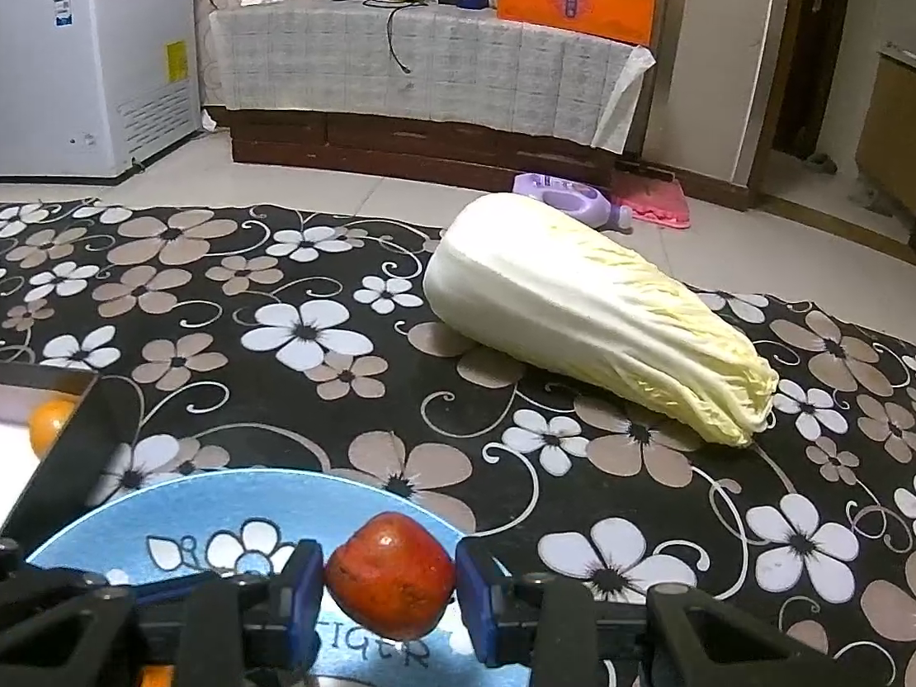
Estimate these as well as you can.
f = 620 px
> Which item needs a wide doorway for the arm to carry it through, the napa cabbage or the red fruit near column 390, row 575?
The napa cabbage.
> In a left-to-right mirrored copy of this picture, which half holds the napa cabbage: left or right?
Left.
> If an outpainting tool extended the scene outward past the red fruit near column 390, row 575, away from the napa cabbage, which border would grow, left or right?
Left.
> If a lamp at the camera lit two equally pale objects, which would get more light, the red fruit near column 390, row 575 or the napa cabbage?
The red fruit.
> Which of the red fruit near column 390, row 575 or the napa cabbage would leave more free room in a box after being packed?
The red fruit.
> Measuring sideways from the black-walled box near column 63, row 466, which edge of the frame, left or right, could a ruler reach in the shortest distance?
Left.
